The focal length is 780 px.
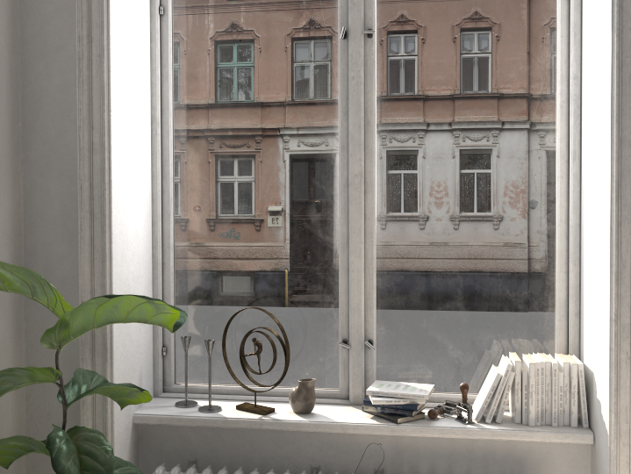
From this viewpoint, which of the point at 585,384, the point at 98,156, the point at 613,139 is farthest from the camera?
the point at 585,384

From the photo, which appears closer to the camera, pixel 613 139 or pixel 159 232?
pixel 613 139

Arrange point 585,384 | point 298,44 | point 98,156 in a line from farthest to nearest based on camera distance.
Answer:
1. point 298,44
2. point 585,384
3. point 98,156

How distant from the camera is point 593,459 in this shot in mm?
2964

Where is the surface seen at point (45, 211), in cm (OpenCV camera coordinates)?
(-103, -10, 293)

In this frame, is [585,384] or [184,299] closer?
[585,384]

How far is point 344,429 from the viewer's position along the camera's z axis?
3047mm

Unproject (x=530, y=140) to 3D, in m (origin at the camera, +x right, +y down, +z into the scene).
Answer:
(0.88, -0.39, 3.20)

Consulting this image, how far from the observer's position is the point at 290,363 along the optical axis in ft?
11.1

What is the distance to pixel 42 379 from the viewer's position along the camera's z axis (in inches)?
96.3

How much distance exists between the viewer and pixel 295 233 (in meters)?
3.34

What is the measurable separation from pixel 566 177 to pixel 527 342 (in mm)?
691

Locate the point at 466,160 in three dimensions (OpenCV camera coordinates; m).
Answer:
(0.62, -0.32, 3.24)

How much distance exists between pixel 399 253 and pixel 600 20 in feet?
3.86

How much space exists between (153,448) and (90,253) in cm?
89

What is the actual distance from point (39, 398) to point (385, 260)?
149 cm

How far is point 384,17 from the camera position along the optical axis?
128 inches

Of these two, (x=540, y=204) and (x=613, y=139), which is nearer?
(x=613, y=139)

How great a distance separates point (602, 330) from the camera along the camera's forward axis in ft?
9.25

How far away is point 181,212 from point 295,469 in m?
1.18

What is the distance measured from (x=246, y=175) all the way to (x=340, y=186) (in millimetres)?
411

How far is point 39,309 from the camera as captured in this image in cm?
296

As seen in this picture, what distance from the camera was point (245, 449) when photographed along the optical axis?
317 cm
